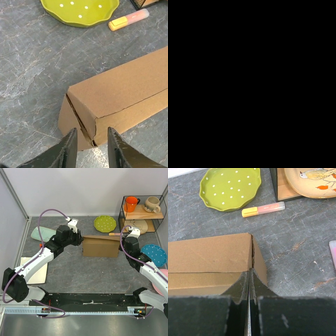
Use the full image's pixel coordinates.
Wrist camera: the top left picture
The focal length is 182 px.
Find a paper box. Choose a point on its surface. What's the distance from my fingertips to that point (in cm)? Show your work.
Where the fingertips would meet: pixel (92, 132), depth: about 14.9 cm
Paper box: pixel (147, 85), depth: about 19.3 cm
Forward = object depth - fingertip depth = 19.3 - 14.9 = 4.4 cm
Right of the fingertips: about 5.8 cm
Down from the fingertips: about -4.4 cm
Total distance = sqrt(forward^2 + right^2 + down^2) = sqrt(4.4^2 + 5.8^2 + (-4.4)^2) = 8.5 cm
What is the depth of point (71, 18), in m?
0.400
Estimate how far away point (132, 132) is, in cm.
38.4
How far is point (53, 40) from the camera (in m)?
0.388
